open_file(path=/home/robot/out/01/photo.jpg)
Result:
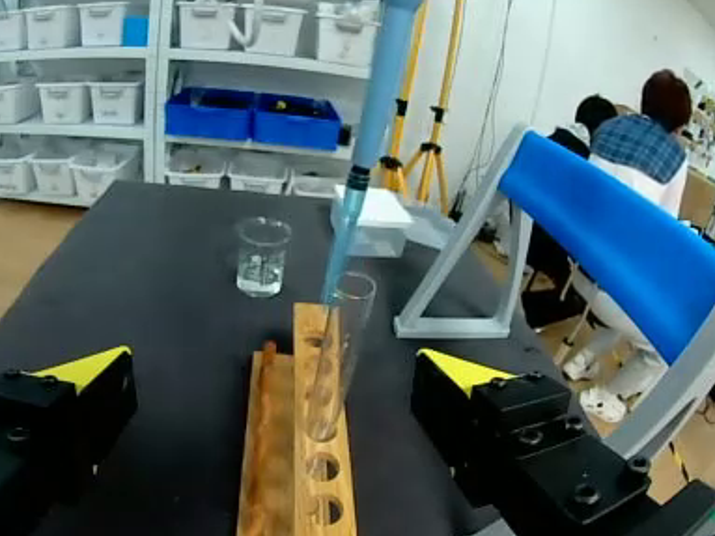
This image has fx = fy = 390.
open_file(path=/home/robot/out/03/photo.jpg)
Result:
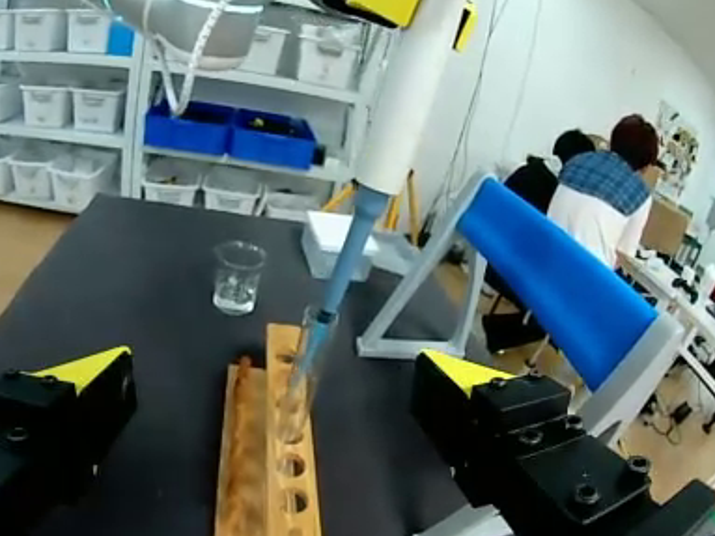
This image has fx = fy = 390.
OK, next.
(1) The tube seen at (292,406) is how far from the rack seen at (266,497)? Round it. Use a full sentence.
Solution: From the rack seen at (266,497) to the tube seen at (292,406) it is 7 centimeters.
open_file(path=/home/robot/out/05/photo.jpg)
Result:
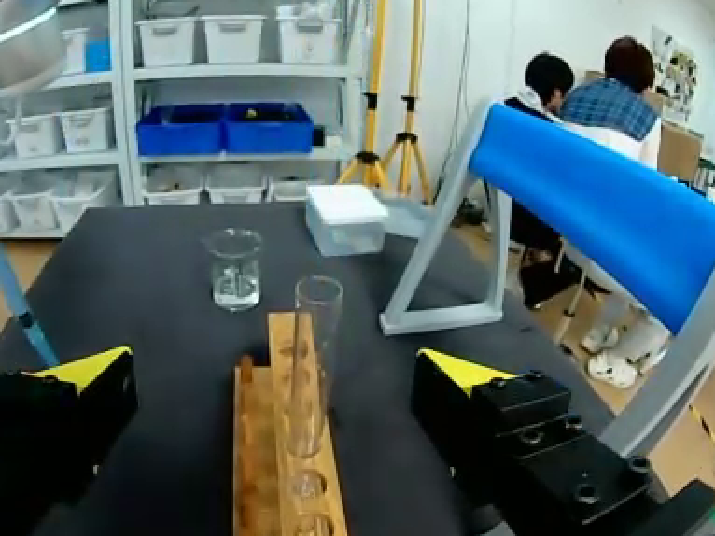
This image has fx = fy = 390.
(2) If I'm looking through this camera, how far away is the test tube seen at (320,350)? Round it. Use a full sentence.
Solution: The camera sees the test tube seen at (320,350) at a depth of 18 centimeters.
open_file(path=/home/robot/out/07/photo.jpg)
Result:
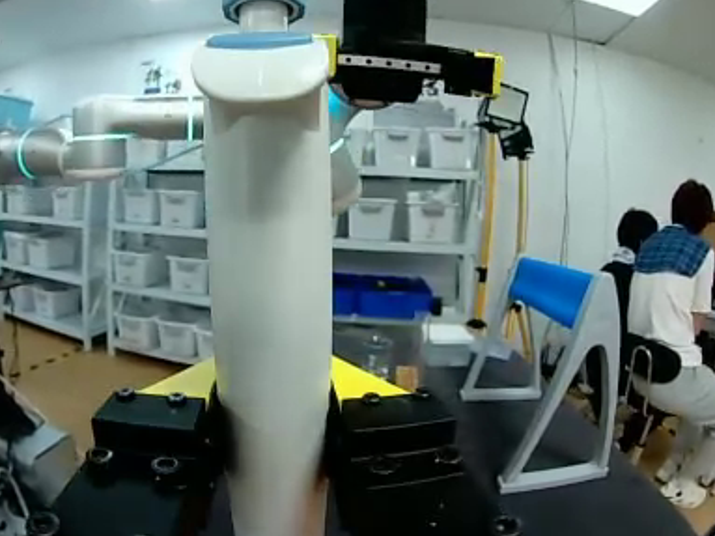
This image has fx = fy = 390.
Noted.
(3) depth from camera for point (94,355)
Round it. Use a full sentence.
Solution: The estimated depth of point (94,355) from the camera is 228 centimeters.
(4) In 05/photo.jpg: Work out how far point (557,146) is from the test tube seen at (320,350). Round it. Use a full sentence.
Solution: Between point (557,146) and the test tube seen at (320,350), the distance is 22 centimeters.
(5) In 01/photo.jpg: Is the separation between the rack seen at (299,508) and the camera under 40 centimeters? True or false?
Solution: True.
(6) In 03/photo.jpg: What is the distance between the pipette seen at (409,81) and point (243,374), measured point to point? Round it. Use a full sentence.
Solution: A straight line from the pipette seen at (409,81) to point (243,374) would be 29 centimeters long.
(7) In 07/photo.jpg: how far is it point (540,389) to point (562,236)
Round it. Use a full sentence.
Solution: The distance of point (540,389) from point (562,236) is about 237 centimeters.
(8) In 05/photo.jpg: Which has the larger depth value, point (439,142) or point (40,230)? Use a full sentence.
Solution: Between point (40,230) and point (439,142), the one that lies farther from the camera is point (439,142).
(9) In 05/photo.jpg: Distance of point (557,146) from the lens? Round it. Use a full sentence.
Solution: Looking through the camera, point (557,146) is about 26 centimeters away.
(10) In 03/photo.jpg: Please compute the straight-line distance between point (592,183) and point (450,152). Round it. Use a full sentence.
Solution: Point (592,183) and point (450,152) sit about 162 centimeters from each other.
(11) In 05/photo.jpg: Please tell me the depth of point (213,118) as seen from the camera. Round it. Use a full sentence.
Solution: The image puts point (213,118) at a depth of 190 centimeters.
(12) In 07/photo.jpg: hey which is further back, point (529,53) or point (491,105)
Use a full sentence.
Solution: Between point (529,53) and point (491,105), the object deeper in the scene is point (529,53).
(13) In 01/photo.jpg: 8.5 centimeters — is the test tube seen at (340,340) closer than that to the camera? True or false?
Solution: False.
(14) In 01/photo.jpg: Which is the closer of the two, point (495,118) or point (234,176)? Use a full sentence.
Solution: Looking at point (495,118) and point (234,176), the camera sits closer to point (234,176).
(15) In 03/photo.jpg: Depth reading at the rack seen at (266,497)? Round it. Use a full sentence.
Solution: Seen from the camera, the rack seen at (266,497) lies at a depth of 24 centimeters.
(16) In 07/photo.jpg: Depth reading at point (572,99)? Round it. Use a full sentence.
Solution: Measured from the camera, point (572,99) is 257 centimeters away.
